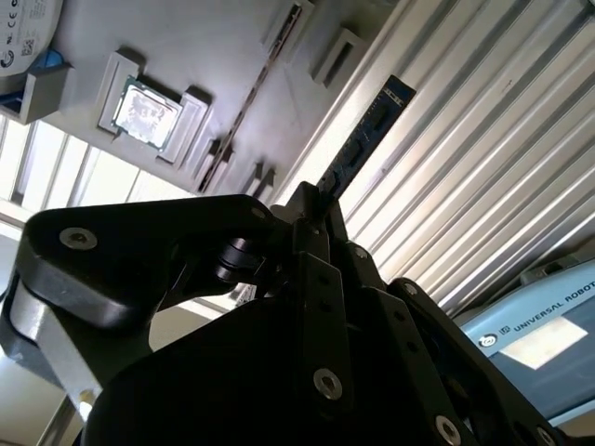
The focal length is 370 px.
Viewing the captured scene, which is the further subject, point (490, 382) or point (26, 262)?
point (490, 382)

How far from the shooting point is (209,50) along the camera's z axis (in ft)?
0.768

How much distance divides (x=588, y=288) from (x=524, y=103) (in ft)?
0.553

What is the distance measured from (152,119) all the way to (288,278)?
7.59 inches

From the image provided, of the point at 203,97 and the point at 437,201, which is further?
the point at 437,201

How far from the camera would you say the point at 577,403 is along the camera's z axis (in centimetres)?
40.4

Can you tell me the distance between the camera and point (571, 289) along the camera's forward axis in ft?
1.004

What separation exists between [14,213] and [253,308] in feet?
1.027

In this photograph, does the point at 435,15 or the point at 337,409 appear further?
the point at 435,15

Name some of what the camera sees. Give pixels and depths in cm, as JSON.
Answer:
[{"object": "grey tray", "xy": [213, 57], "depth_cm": 23.6}, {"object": "ram", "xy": [364, 137], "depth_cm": 12.8}]

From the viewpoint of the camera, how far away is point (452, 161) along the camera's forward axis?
0.284m

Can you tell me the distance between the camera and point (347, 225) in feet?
1.027

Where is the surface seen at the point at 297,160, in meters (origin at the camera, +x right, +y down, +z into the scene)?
(0.000, -0.047, 0.277)

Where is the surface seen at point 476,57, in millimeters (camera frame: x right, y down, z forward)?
(121, -111, 245)

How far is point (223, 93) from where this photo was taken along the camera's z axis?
0.248 metres

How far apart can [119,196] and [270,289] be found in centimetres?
23.2

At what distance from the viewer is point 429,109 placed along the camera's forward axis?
26.3cm

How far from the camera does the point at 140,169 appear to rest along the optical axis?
10.90 inches
